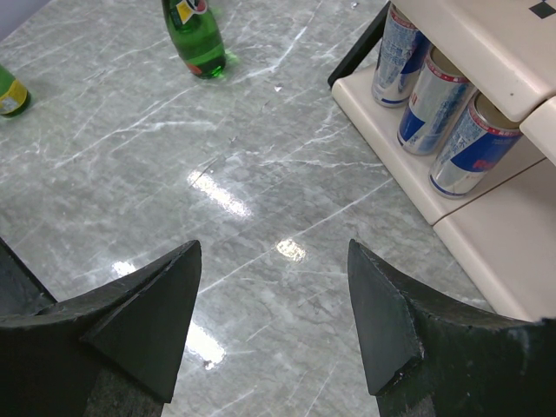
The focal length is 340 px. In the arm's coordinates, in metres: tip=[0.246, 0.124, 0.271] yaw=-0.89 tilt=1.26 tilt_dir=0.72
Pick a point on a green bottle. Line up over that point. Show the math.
Green bottle: at (192, 25)
Where the gripper would land: (310, 307)
Error right in the picture ≈ -0.140 m
Error up in the picture ≈ 0.345 m
Picture right, in the arm's axes = (cos(yaw), sin(yaw)) = (cos(-0.89), sin(-0.89)) = (0.629, -0.777)
Picture up, in the arm's axes = (-sin(yaw), cos(yaw)) = (0.777, 0.629)
Move = error right × picture right + error up × picture up = -0.140 × (0.629, -0.777) + 0.345 × (0.777, 0.629) = (0.180, 0.326) m
Goal = tip + move = (0.246, 0.124) + (0.180, 0.326) = (0.426, 0.450) m
Length of the move = √(0.180² + 0.326²) = 0.372 m
Already lined up (within 0.02 m)? 0.372 ≥ 0.02, so no
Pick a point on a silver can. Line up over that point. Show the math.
Silver can: at (404, 45)
Where the gripper would land: (310, 307)
Error right in the picture ≈ 0.111 m
Error up in the picture ≈ 0.248 m
Picture right, in the arm's axes = (cos(yaw), sin(yaw)) = (cos(-0.89), sin(-0.89)) = (0.629, -0.777)
Picture up, in the arm's axes = (-sin(yaw), cos(yaw)) = (0.777, 0.629)
Move = error right × picture right + error up × picture up = 0.111 × (0.629, -0.777) + 0.248 × (0.777, 0.629) = (0.263, 0.070) m
Goal = tip + move = (0.246, 0.124) + (0.263, 0.070) = (0.509, 0.194) m
Length of the move = √(0.263² + 0.070²) = 0.272 m
Already lined up (within 0.02 m)? 0.272 ≥ 0.02, so no
